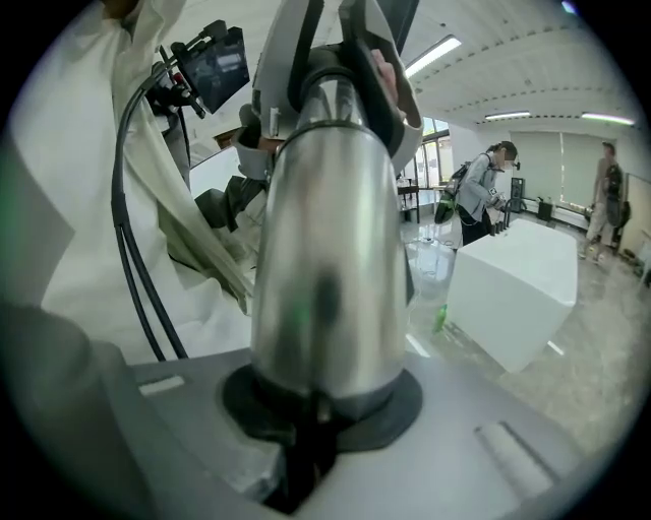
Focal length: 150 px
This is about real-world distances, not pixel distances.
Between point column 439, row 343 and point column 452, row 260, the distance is 126.9 cm.
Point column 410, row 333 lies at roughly 95.6 cm from the camera.
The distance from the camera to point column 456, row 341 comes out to 77.4 cm.
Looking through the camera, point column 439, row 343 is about 81.0 cm away.
